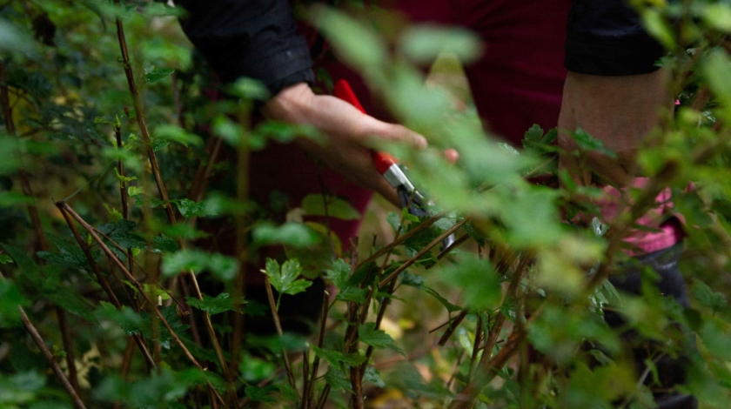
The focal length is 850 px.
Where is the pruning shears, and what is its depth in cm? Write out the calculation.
Position in the image: (393, 168)
Endpoints: (336, 83), (444, 248)
Size in pixels = √((444 − 336)² + (248 − 83)²) = 197 px
Actual size ≈ 19.5 cm
Depth = focal length × actual size / size in pixels = 850 × 19.5 / 197 = 84.1 cm
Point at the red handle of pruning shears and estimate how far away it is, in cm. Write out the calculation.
Position in the image: (353, 101)
Endpoints: (338, 79), (394, 186)
Size in pixels = √((394 − 338)² + (186 − 79)²) = 121 px
Actual size ≈ 13.0 cm
Depth = focal length × actual size / size in pixels = 850 × 13.0 / 121 = 91.3 cm
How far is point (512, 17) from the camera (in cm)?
98.0
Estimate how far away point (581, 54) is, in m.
0.707
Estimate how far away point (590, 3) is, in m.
0.697
